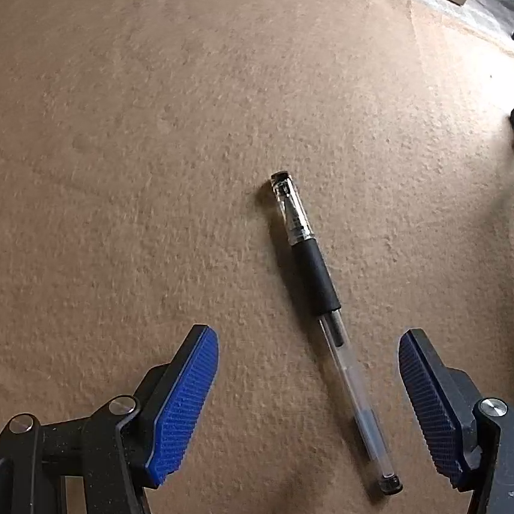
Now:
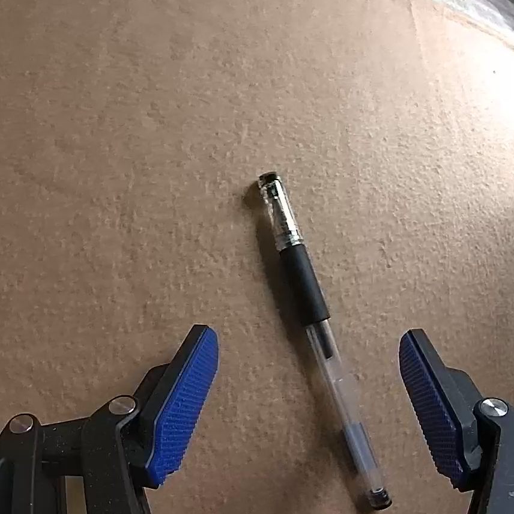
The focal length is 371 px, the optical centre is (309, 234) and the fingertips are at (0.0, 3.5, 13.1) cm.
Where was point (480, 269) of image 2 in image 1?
[480, 264]
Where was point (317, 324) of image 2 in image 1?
[328, 314]
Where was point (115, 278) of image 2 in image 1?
[134, 272]
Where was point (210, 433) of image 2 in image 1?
[226, 420]
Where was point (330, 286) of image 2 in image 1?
[339, 279]
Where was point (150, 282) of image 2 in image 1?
[167, 276]
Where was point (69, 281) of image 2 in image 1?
[89, 275]
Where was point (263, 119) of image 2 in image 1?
[272, 121]
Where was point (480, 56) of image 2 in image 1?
[477, 61]
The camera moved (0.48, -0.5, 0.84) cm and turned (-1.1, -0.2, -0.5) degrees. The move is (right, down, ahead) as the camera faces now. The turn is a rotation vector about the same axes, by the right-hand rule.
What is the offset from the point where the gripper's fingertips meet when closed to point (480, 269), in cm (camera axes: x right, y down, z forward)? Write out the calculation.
Same point in image 1: (480, 264)
Lens distortion: large, but it has little effect on this depth
With the camera's turn undone = (480, 264) rotated by (1.1, 0.2, 0.5) degrees = (481, 258)
Disparity in y = 258 - 269 = -11 px
Pixels from centre = 258 - 234 = 24 px
Depth = (focal length × move down - pixels from centre × move ahead) / disparity = (371 × (-0.5) - 24 × 0.84) / (-11) = (-185.5 - 20.16) / (-11) = -205.66 / (-11) = 18.7 cm
Right of the camera ≈ 9.3 cm
Down from the camera ≈ 1.9 cm
Offset = (right, down, depth) - fingertips = (9.3, 1.9, 18.7) - (0.0, 3.5, 13.1) = (9.3, -1.6, 5.6) cm
Is that point where the fingertips would close? no
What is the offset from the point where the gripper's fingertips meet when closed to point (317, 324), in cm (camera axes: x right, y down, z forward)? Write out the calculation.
Same point in image 1: (328, 314)
Lens distortion: small
With the camera's turn undone = (328, 314) rotated by (1.1, 0.2, 0.5) degrees = (329, 307)
Disparity in y = 307 - 324 = -17 px
Pixels from centre = 307 - 234 = 73 px
Depth = (focal length × move down - pixels from centre × move ahead) / disparity = (371 × (-0.5) - 73 × 0.84) / (-17) = (-185.5 - 61.32) / (-17) = -246.82 / (-17) = 14.5 cm
Right of the camera = (x - centre x) × depth / focal length = (317 - 309) × 14.5 / 371 = 0.3 cm
Down from the camera = (y - centre y) × depth / focal length = (324 - 234) × 14.5 / 371 = 3.5 cm
Offset = (right, down, depth) - fingertips = (0.3, 3.5, 14.5) - (0.0, 3.5, 13.1) = (0.3, 0.0, 1.4) cm
Is that point where the fingertips would close? maybe
